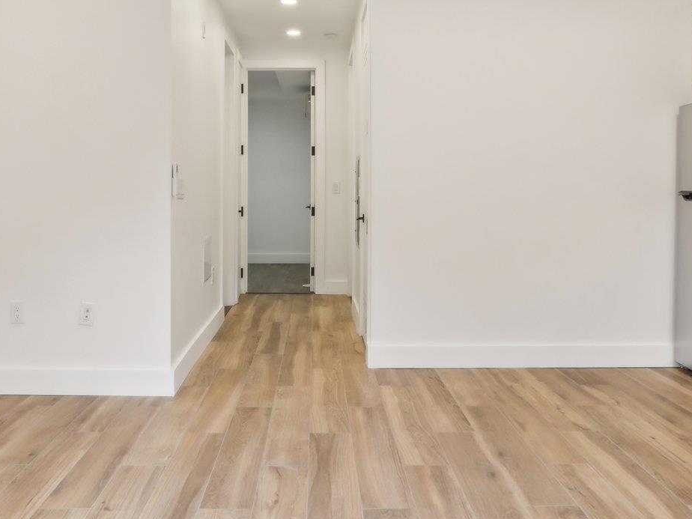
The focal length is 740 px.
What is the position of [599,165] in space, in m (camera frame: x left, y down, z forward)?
(-1.51, -0.58, 4.49)

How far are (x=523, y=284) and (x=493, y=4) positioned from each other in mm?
1694

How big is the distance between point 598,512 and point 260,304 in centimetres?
441

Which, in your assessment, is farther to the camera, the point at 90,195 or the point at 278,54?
the point at 278,54

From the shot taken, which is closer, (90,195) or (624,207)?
(90,195)

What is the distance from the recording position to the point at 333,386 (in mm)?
4106

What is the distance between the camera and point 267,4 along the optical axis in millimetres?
5467

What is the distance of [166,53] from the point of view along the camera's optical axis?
147 inches

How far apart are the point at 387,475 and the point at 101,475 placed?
108cm

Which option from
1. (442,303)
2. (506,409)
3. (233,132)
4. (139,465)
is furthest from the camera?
(233,132)

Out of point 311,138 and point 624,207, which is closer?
point 624,207

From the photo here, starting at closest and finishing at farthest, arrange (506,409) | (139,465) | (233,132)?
1. (139,465)
2. (506,409)
3. (233,132)

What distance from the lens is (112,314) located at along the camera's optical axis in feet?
12.7

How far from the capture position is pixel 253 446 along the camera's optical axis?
316 cm

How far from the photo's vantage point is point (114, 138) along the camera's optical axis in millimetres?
3781

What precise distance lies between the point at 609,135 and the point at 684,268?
0.88 m

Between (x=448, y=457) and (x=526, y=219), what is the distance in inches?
74.4

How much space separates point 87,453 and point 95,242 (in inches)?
48.1

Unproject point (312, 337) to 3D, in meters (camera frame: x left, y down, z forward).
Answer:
(0.25, 0.54, 5.35)

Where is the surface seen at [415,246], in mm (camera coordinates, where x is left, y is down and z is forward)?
(-404, -91, 4475)

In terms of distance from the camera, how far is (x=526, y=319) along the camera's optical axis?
4563 millimetres

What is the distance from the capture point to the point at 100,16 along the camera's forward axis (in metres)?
3.72

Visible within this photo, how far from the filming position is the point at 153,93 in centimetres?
375
